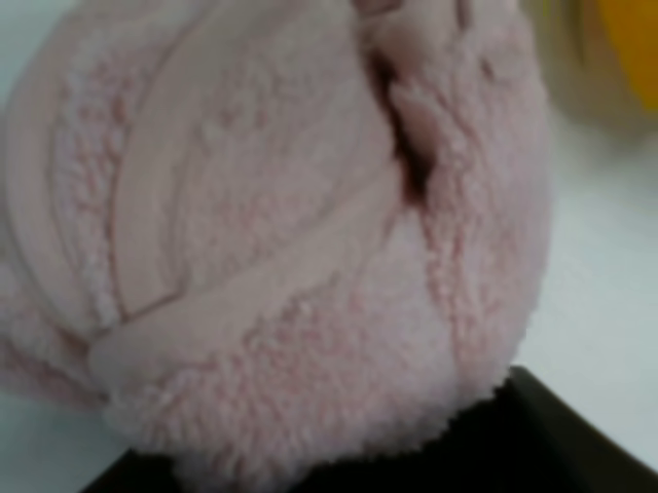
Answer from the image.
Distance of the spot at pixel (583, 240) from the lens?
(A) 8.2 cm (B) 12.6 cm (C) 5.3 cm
(B) 12.6 cm
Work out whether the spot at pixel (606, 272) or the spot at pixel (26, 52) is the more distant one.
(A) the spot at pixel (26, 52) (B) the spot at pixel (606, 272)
(B) the spot at pixel (606, 272)
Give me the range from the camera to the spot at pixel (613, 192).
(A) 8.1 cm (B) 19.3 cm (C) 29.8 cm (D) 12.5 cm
(D) 12.5 cm
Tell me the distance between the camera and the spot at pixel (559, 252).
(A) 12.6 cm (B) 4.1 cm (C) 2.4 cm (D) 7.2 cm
(A) 12.6 cm
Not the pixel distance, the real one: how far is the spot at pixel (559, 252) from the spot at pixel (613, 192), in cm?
1.6 cm
